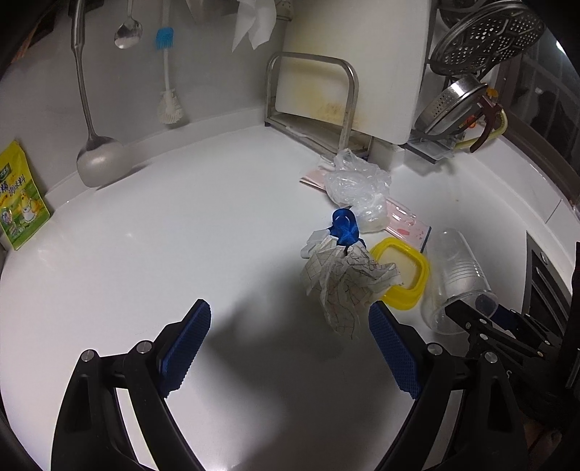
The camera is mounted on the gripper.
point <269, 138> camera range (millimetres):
386
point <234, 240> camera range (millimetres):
220
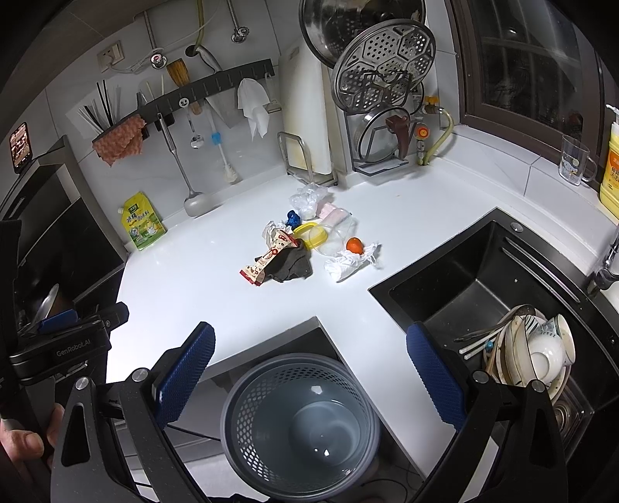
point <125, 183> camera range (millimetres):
571
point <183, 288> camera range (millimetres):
485
